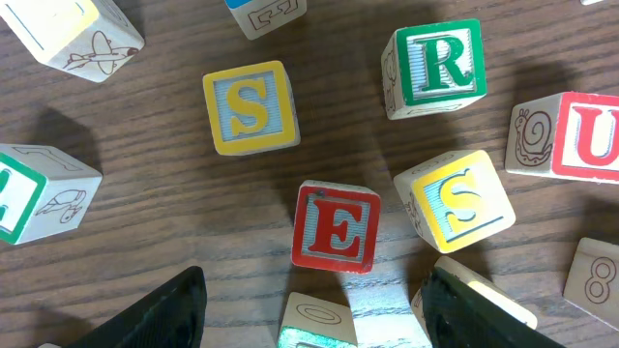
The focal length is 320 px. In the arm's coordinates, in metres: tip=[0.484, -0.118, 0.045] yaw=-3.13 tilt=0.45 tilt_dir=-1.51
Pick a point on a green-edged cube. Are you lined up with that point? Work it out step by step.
Green-edged cube: pixel (316, 324)
Where the gripper would land: (310, 266)
Gap right in the image ≈ 0.003 m
Gap up in the image ≈ -0.025 m
Image right, in the arm's axes = (cos(yaw), sin(yaw)) = (cos(-3.13), sin(-3.13)) = (-1.000, -0.012)
Image up, in the arm's axes = (-sin(yaw), cos(yaw)) = (0.012, -1.000)
Move = gap right × image right + gap up × image up = 0.003 × (-1.000, -0.012) + (-0.025) × (0.012, -1.000) = (-0.003, 0.025) m
Goal = tip + move = (0.484, -0.118) + (-0.003, 0.025) = (0.481, -0.093) m
Length of the move = √((-0.003)² + 0.025²) = 0.025 m
Lined up (within 0.02 m)? 0.025 ≥ 0.02, so no
